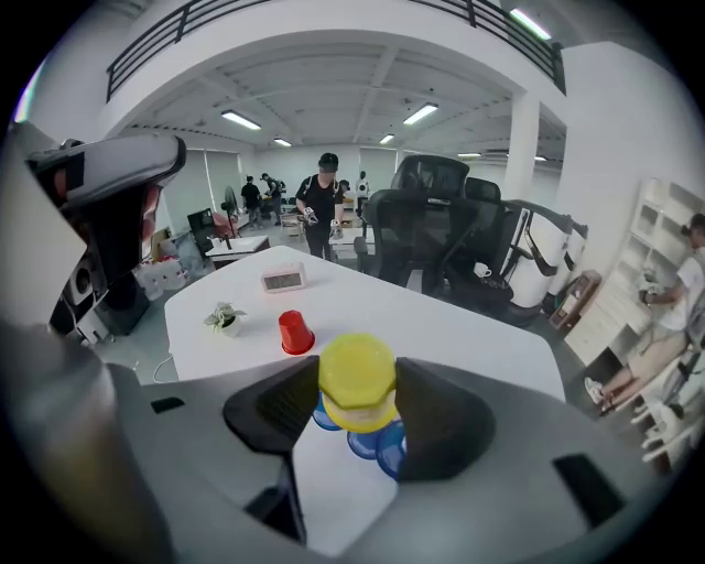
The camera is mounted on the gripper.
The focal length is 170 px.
From the camera's point of view, which is nearer: pixel (361,378) or pixel (248,160)?
A) pixel (361,378)
B) pixel (248,160)
A
I need to know: is pixel (230,150) nearer the camera than pixel (457,188) is?
A) No
B) Yes
A
How big is the depth gap between pixel (485,170) and pixel (333,246)?
A) 134 centimetres
B) 232 centimetres
C) 401 centimetres
B
Quick one: depth of pixel (343,243)?
A) 231 centimetres
B) 159 centimetres
C) 486 centimetres
D) 335 centimetres
B
